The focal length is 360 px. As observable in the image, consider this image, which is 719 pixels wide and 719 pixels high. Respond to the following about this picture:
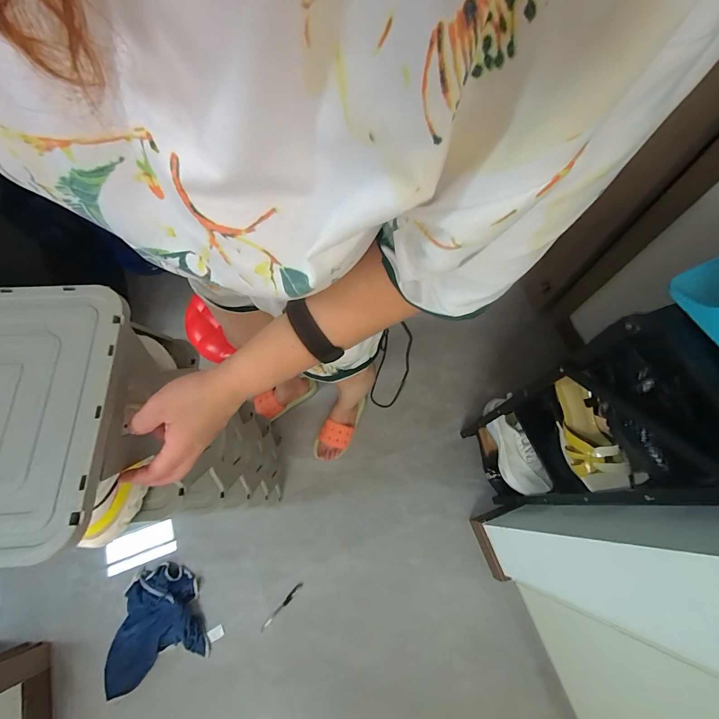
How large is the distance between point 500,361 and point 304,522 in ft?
2.82

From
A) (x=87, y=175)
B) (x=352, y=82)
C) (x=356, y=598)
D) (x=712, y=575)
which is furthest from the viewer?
(x=356, y=598)

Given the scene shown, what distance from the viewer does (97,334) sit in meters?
0.35

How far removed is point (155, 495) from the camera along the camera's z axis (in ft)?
1.53

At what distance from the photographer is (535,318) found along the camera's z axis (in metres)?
1.36

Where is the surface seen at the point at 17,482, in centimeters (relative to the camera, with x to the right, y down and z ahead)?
(-29.2, 10.5, 30.5)

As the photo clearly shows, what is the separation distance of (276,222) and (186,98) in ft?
0.21

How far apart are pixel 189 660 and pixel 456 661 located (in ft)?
2.29

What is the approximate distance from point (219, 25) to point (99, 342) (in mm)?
321

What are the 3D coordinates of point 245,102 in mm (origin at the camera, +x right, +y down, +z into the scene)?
(-45, -101, 141)

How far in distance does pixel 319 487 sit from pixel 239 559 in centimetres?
30.1

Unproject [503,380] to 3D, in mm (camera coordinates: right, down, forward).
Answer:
(500, 73, 1242)

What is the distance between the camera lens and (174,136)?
16.8 cm

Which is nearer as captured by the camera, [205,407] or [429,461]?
[205,407]

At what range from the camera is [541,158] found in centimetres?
12.0

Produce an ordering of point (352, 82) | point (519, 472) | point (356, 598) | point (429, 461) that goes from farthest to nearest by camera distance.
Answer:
1. point (429, 461)
2. point (356, 598)
3. point (519, 472)
4. point (352, 82)

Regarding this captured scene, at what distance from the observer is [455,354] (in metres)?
1.32

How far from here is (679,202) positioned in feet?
2.90

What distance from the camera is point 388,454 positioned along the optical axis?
1.17m

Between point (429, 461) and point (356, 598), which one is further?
point (429, 461)

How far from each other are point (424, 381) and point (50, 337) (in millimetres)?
1064

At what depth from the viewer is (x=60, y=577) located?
1052 millimetres

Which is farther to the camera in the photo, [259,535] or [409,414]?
[409,414]
